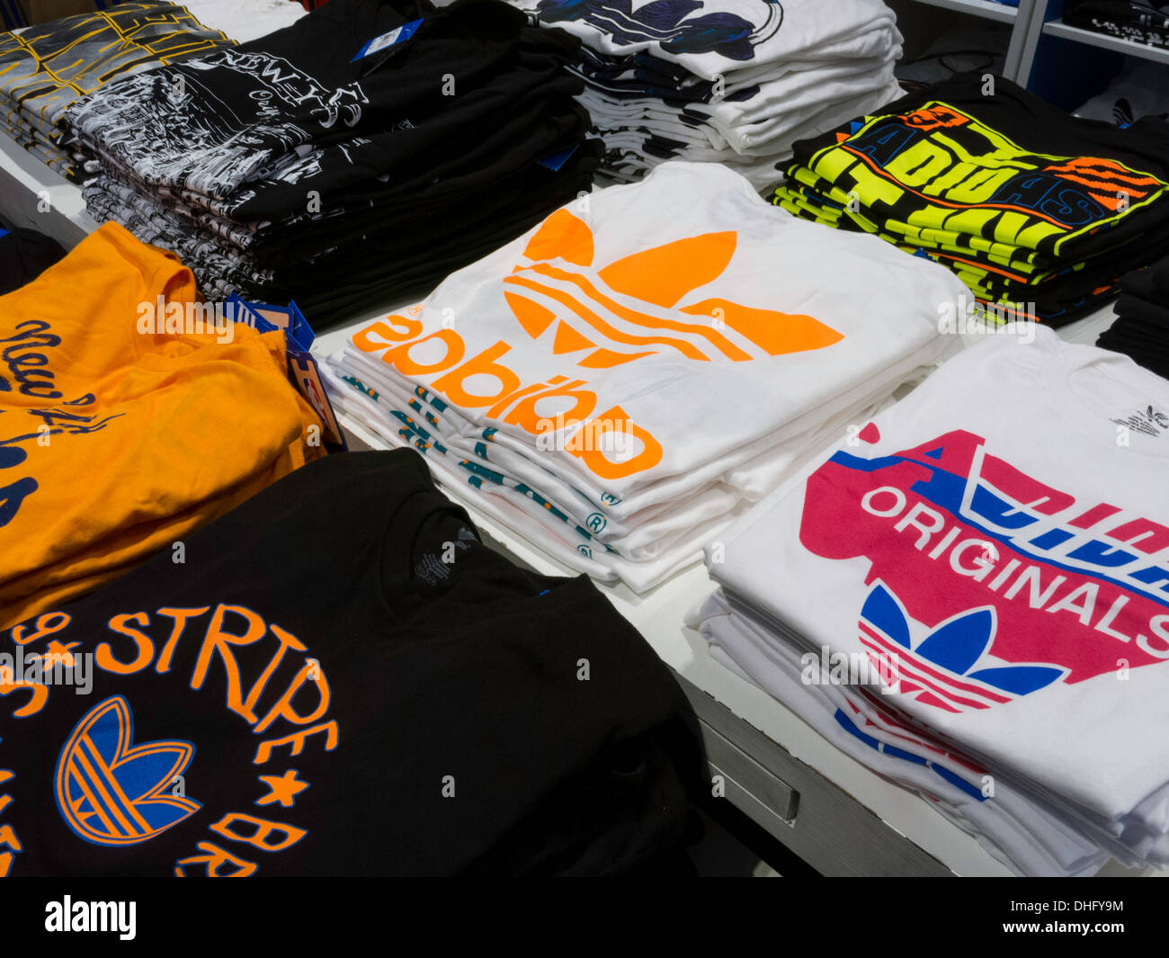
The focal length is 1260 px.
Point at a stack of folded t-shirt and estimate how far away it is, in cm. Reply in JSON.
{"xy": [643, 365], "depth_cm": 76.6}
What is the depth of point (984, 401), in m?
0.722
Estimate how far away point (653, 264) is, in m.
0.851
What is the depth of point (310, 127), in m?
0.867
